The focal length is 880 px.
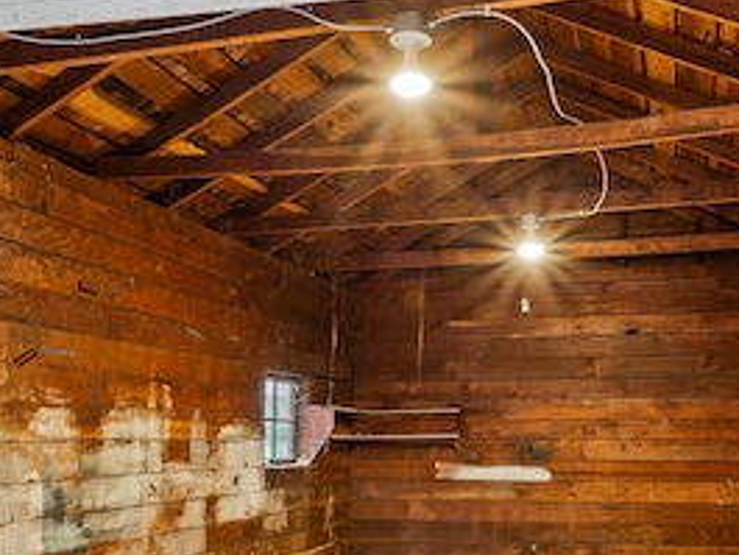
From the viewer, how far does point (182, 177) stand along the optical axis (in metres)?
4.28

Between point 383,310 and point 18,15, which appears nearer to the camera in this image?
point 18,15

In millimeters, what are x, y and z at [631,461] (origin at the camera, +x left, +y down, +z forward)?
(-1971, 1380, 6343)

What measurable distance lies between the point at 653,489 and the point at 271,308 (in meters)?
3.09

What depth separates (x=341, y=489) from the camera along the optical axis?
680cm

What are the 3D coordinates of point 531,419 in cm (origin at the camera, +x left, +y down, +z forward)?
(-126, 111, 664)

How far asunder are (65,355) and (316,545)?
9.87 feet

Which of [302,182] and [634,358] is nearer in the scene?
[302,182]

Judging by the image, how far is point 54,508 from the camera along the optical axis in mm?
3737

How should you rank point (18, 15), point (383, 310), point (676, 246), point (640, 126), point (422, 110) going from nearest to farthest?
point (18, 15) < point (640, 126) < point (422, 110) < point (676, 246) < point (383, 310)

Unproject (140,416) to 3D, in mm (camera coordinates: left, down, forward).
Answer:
(1136, 711, 4407)

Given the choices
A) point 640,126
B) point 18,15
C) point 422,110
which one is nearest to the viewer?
point 18,15

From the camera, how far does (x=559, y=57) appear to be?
4468mm

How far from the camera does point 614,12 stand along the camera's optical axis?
12.5ft

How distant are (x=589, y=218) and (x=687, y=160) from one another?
0.92 m

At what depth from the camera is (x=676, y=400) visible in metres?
6.33

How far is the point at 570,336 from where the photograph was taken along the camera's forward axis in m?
6.65

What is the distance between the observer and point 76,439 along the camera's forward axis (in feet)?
12.9

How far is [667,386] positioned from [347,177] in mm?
2856

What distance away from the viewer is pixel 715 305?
21.0ft

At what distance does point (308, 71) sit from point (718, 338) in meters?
3.80

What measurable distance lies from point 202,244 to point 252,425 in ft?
3.83
